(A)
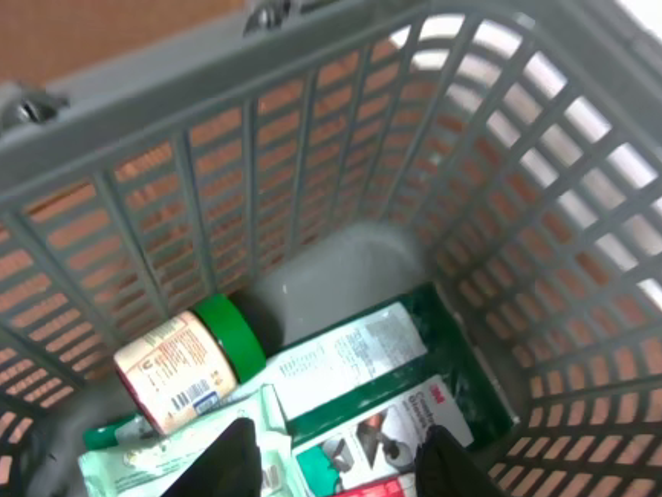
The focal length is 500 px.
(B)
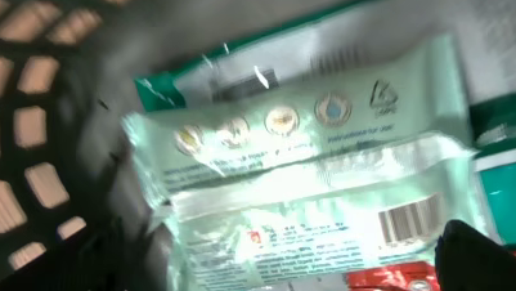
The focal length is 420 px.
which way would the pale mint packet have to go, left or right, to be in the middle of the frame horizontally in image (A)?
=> right
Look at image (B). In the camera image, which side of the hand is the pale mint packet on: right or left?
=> right
